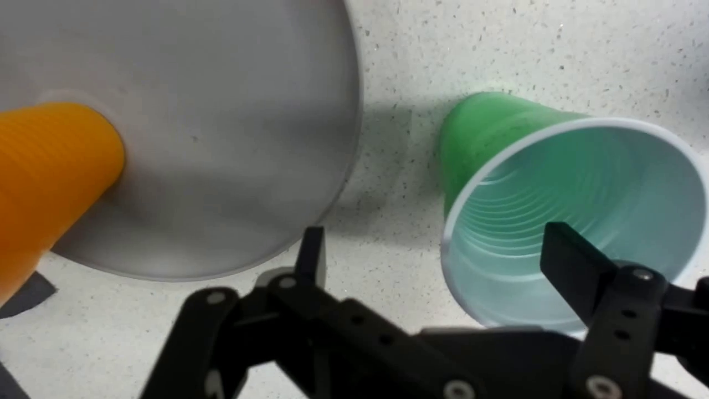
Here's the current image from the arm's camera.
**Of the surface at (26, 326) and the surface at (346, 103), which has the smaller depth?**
the surface at (346, 103)

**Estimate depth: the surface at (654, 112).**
24.0 centimetres

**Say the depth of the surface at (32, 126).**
19.9 centimetres

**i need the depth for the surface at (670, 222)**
15.2 centimetres

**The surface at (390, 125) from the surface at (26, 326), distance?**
33.5 centimetres

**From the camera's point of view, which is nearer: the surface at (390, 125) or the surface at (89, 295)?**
the surface at (390, 125)

